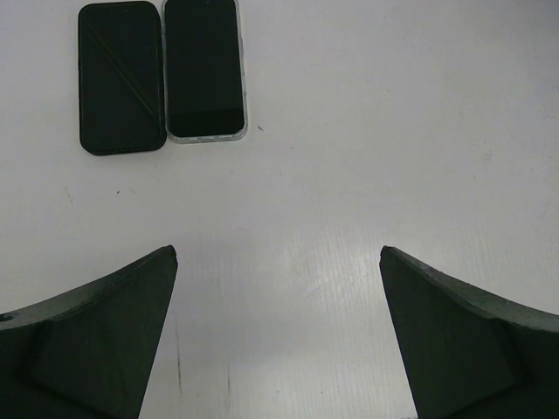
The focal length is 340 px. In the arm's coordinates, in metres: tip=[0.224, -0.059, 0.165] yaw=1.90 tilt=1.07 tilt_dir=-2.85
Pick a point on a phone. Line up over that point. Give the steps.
Phone: at (204, 87)
Spot straight below the gripper: (267, 266)
Gap right in the picture ≈ -0.060 m
Gap up in the picture ≈ 0.165 m
Picture right, in the arm's axes = (cos(yaw), sin(yaw)) = (cos(1.90), sin(1.90)) = (-0.323, 0.946)
Picture up, in the arm's axes = (-sin(yaw), cos(yaw)) = (-0.946, -0.323)
Move = gap right × picture right + gap up × picture up = -0.060 × (-0.323, 0.946) + 0.165 × (-0.946, -0.323) = (-0.137, -0.110) m
Target = tip + move = (0.224, -0.059) + (-0.137, -0.110) = (0.087, -0.169) m
Distance to move = √((-0.137)² + (-0.110)²) = 0.176 m
Lined up to begin with (within 0.02 m)? 0.176 ≥ 0.02, so no
